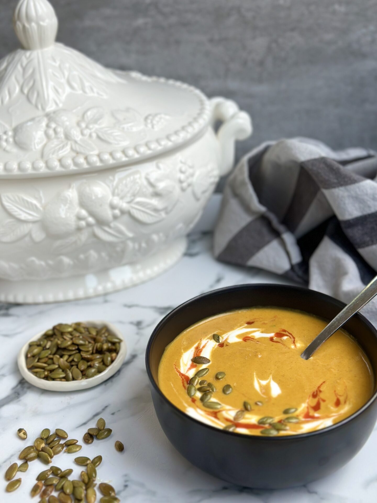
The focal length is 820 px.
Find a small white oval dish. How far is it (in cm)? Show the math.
Location: (73, 383)
Opposite edges: (23, 377), (126, 351)
Apparent size = √((126 − 23)² + (377 − 351)²) = 106 px
Actual size ≈ 8.3 cm
Depth = focal length × actual size ÷ apparent size = 820 × 8.3 ÷ 106 = 64.2 cm
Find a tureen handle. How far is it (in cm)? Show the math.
Location: (228, 129)
Opposite edges: (228, 99), (229, 170)
Apparent size = √((229 − 228)² + (170 − 99)²) = 71 px
Actual size ≈ 6.8 cm
Depth = focal length × actual size ÷ apparent size = 820 × 6.8 ÷ 71 = 78.5 cm
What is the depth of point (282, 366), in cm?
57.7
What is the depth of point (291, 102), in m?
0.910
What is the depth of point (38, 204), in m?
0.661
